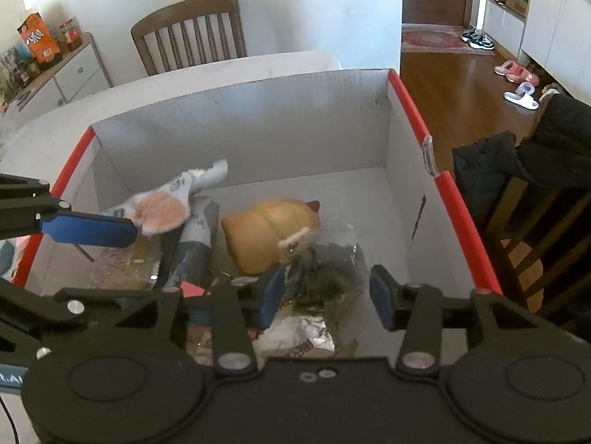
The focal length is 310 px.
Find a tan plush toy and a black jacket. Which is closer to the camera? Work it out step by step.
Tan plush toy: pixel (268, 235), depth ≈ 20.8 cm
Black jacket: pixel (586, 172), depth ≈ 31.6 cm
Compare the depths: 20.8 < 31.6
Closer: tan plush toy
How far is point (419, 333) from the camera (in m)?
0.068
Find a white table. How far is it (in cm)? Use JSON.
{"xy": [251, 67], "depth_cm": 47.9}
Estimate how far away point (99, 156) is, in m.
0.236
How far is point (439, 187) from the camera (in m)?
0.152
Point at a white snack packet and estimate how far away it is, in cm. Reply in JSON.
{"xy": [161, 212], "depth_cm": 18.4}
